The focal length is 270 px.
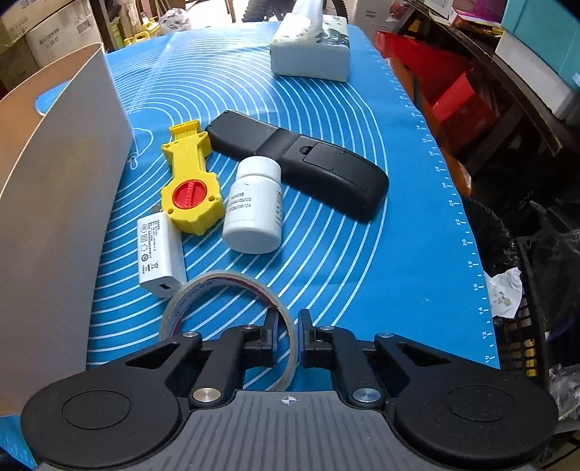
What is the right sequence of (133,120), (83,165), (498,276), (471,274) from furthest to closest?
(498,276), (133,120), (471,274), (83,165)

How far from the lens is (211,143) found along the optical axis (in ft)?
0.727

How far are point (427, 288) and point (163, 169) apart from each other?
0.785 ft

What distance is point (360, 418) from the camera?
4.9cm

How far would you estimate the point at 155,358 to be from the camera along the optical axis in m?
0.076

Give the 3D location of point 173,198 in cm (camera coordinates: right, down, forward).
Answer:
(-8.1, -4.0, 17.6)

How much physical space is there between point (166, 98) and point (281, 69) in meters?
0.142

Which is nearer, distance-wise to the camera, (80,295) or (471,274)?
(80,295)

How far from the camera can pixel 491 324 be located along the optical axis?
16.7 centimetres

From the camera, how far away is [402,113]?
0.833 feet

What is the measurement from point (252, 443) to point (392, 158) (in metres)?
0.243

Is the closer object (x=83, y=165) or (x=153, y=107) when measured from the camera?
(x=83, y=165)

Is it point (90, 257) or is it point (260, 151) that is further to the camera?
point (260, 151)

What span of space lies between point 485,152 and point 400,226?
54.2cm

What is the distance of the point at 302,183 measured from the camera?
0.201 metres

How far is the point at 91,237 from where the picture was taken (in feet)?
0.514

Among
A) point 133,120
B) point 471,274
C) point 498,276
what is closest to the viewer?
point 471,274

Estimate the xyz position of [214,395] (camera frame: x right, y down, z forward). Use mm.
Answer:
(-18, 34, 57)

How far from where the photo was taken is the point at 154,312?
0.168 meters

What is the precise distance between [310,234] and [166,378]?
0.148 meters

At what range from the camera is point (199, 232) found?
181mm

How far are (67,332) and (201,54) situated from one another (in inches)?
15.47

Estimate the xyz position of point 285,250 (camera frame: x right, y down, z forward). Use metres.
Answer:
(-0.003, -0.003, 0.188)
